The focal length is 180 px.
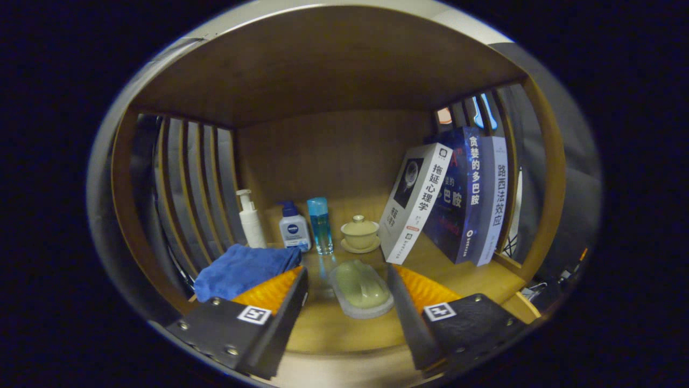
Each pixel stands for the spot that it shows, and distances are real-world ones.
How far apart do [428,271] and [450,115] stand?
38.4cm

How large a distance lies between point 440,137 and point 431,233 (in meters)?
0.24

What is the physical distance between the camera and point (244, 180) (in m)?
0.41

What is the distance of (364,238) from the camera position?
1.123 ft

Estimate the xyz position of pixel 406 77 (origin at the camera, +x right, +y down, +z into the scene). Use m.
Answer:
(0.096, -0.230, 0.206)

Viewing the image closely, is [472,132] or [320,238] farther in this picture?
[320,238]

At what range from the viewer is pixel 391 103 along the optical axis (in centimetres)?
33.9

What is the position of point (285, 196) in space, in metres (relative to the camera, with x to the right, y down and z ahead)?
(-0.157, -0.014, 0.423)

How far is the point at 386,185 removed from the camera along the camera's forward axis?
1.412 ft

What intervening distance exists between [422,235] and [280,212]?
364 millimetres

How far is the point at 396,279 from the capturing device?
12.0 centimetres

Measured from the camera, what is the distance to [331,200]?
0.43 m

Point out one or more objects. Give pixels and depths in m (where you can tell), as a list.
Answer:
- lotion bottle (294, 228): 0.366 m
- pump bottle (251, 218): 0.342 m
- blue cloth (242, 269): 0.214 m
- wooden shelf (323, 323): 0.174 m
- blue glass bottle (320, 223)
- lidded cup (359, 233): 0.342 m

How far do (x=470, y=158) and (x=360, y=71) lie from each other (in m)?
0.22

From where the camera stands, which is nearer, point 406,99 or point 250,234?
point 406,99

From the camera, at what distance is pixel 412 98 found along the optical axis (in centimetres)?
30.3

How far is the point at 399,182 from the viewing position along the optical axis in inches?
15.27

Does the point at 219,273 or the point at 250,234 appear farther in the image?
the point at 250,234
